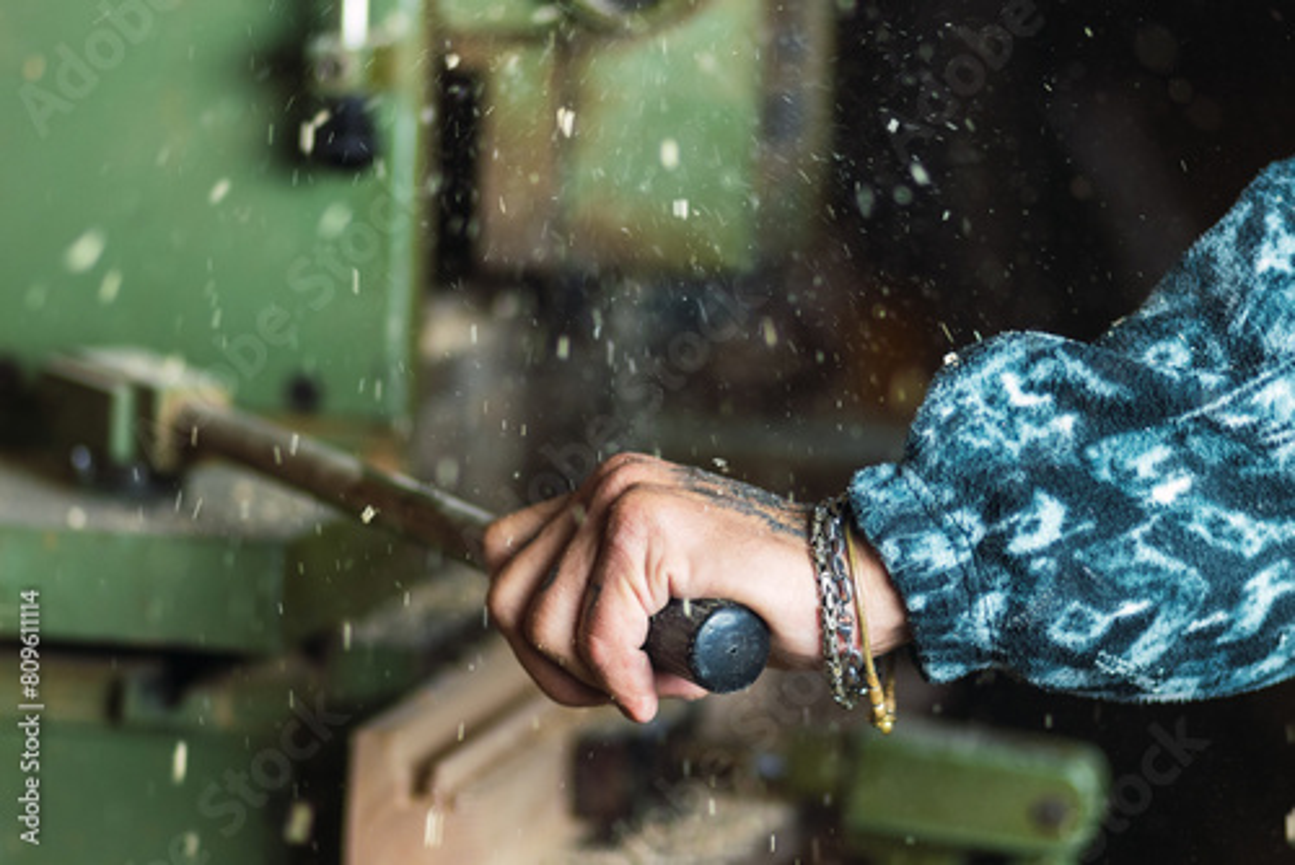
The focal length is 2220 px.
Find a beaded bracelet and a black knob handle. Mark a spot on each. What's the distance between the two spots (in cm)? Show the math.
Beaded bracelet: pixel (845, 615), depth ≈ 68.1 cm
Black knob handle: pixel (710, 643), depth ≈ 66.7 cm
Gap across the image ≈ 4.2 cm
Depth gap = 68.1 - 66.7 = 1.4 cm
Straight-line distance = √(gap across the image² + depth gap²) = √(4.2² + 1.4²) = 4.4 cm
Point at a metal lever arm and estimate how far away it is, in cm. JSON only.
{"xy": [457, 532], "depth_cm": 81.0}
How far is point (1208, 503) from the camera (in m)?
0.661
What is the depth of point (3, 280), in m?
1.037
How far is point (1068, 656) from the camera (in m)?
0.667
